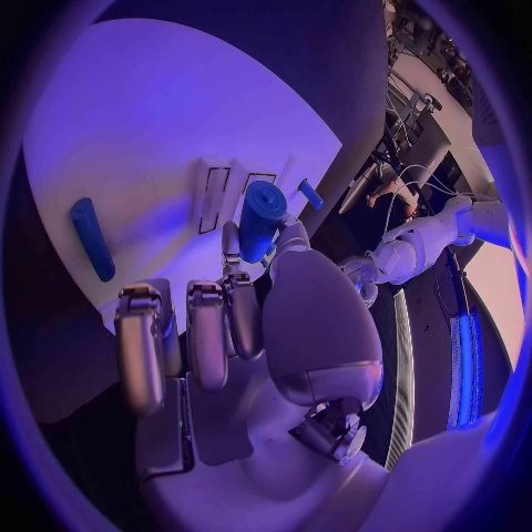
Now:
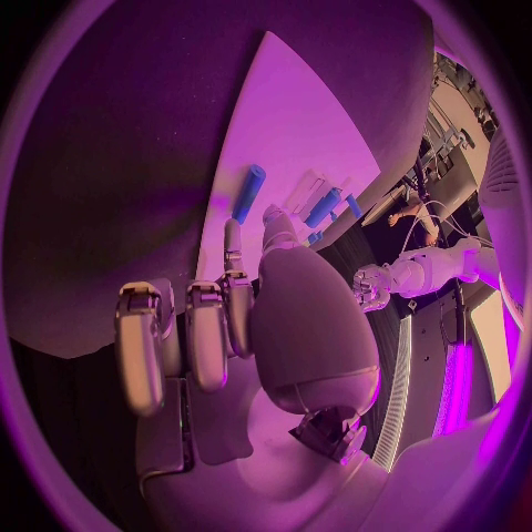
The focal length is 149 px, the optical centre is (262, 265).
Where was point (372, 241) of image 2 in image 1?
[353, 227]
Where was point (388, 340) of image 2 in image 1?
[384, 321]
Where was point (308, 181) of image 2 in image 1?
[204, 179]
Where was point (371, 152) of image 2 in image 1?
[319, 115]
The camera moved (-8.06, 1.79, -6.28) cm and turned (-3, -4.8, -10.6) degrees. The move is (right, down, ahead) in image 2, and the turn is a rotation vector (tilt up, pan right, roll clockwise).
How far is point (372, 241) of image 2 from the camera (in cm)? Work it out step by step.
Match in image 1: (353, 227)
Lens distortion: too large to triangulate
Depth by eye: about 225.6 cm
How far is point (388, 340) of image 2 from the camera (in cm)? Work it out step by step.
Match in image 1: (384, 321)
Lens distortion: too large to triangulate
Depth by eye: about 166.9 cm
